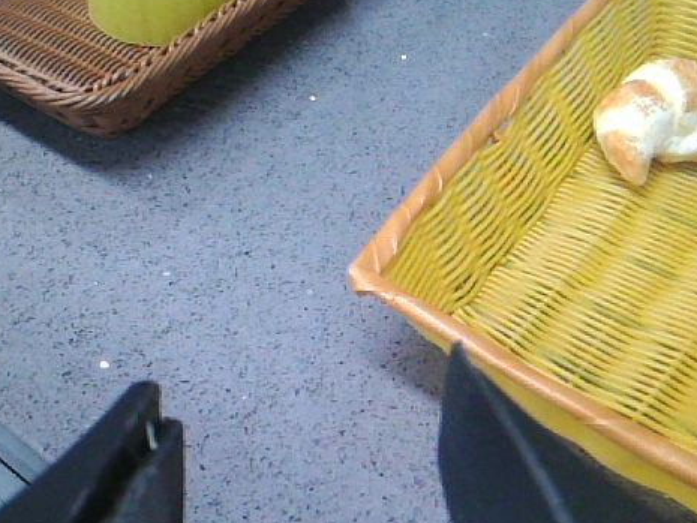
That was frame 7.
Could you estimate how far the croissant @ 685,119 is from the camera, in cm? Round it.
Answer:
44 centimetres
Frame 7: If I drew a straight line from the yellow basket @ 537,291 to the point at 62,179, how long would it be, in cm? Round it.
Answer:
29 centimetres
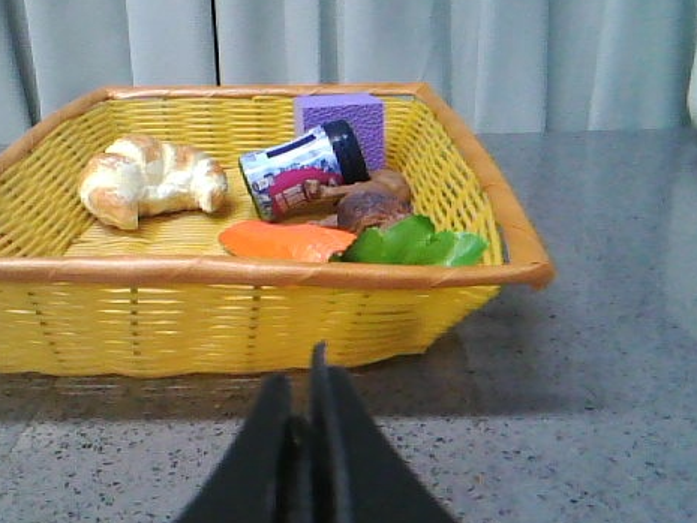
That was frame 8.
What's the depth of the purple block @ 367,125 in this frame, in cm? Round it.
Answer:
52 centimetres
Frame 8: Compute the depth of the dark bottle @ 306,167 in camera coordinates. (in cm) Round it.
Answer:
47 centimetres
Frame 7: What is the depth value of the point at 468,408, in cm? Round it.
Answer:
10 centimetres
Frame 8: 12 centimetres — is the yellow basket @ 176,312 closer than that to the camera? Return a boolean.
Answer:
False
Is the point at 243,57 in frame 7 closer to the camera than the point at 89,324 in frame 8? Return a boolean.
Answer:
False
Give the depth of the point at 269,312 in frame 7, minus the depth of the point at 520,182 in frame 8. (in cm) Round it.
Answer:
-22 centimetres
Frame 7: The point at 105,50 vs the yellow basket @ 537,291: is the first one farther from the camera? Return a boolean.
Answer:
True
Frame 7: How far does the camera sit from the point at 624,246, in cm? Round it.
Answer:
42 centimetres
